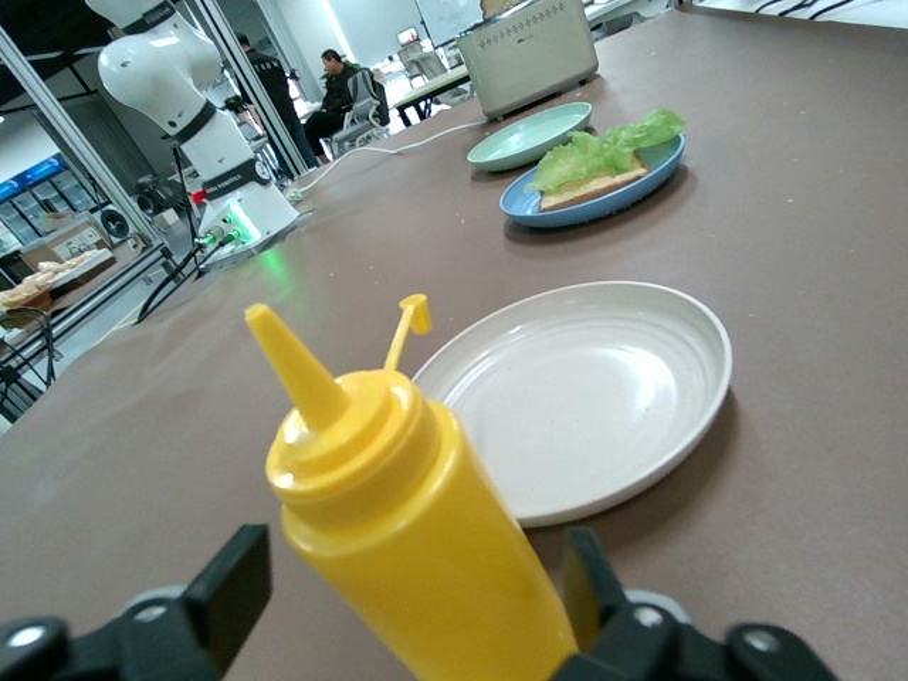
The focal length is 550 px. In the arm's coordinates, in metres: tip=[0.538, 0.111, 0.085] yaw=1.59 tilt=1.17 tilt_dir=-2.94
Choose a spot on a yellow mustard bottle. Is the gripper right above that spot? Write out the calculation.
Yellow mustard bottle: pixel (413, 539)
Where the gripper would land: below the image
Error right in the image ≈ 0.020 m
Error up in the image ≈ -0.037 m (measured parallel to the ground, though from here the point appears above the landing spot)
Image right, in the arm's axes = (cos(yaw), sin(yaw)) = (cos(1.59), sin(1.59)) = (-0.019, 1.000)
Image up, in the arm's axes = (-sin(yaw), cos(yaw)) = (-1.000, -0.019)
Move = error right · image right + error up · image up = 0.020 · (-0.019, 1.000) + (-0.037) · (-1.000, -0.019) = (0.037, 0.021) m
Goal = tip + move = (0.538, 0.111) + (0.037, 0.021) = (0.575, 0.132) m
Distance to move = √(0.037² + 0.021²) = 0.043 m
Lined up (within 0.02 m)? 0.043 ≥ 0.02, so no
